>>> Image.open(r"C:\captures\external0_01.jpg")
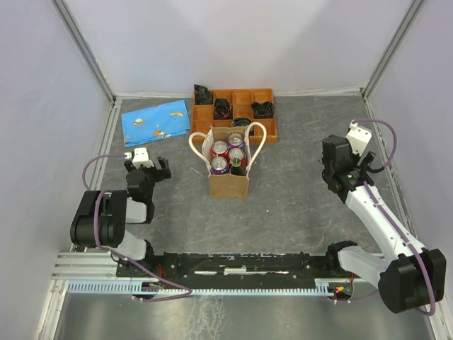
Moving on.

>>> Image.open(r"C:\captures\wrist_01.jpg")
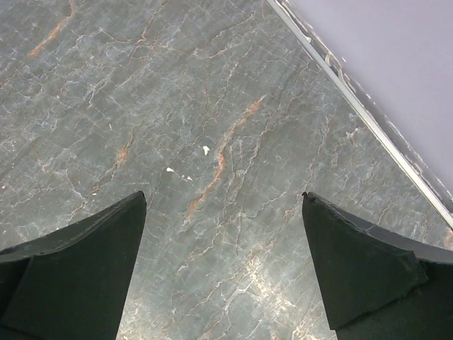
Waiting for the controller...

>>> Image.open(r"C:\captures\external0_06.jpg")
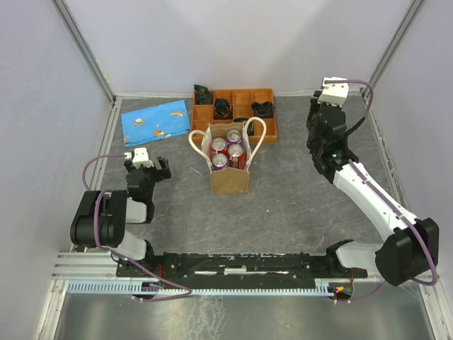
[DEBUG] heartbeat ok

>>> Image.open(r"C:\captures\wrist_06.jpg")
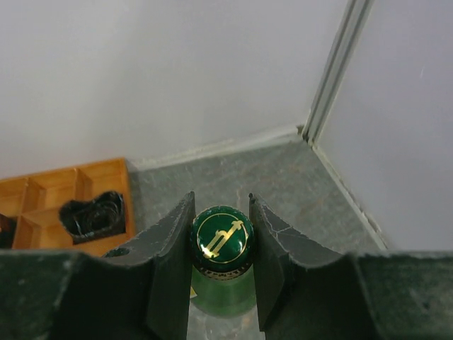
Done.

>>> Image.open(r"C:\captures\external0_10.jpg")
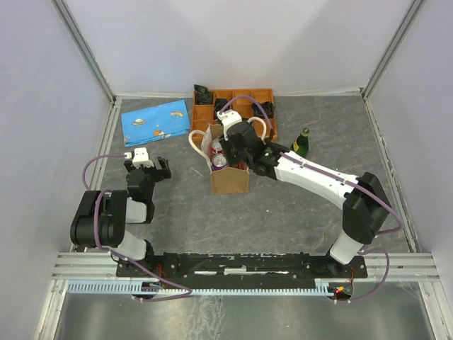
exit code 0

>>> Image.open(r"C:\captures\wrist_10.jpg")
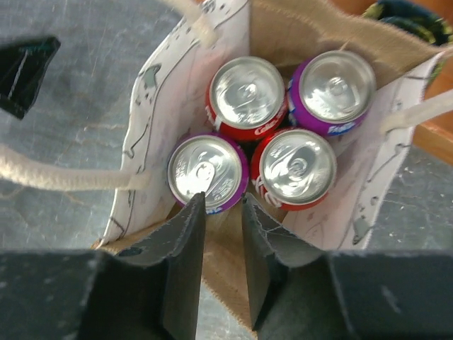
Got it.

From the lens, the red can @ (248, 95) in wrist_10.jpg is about 8.0 inches away.
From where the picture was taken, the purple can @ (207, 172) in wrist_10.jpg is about 7.9 inches away.
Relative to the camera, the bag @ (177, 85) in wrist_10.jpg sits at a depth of 7.6 inches.
